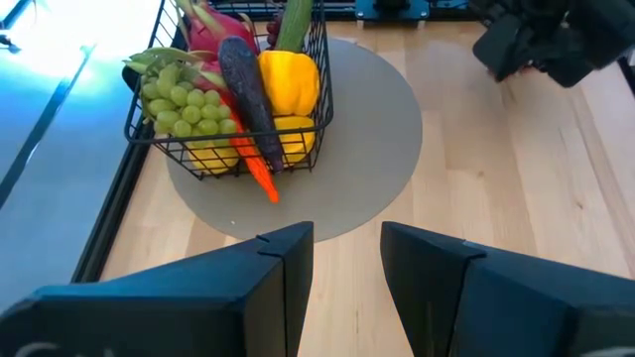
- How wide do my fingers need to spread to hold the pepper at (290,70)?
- 68 millimeters
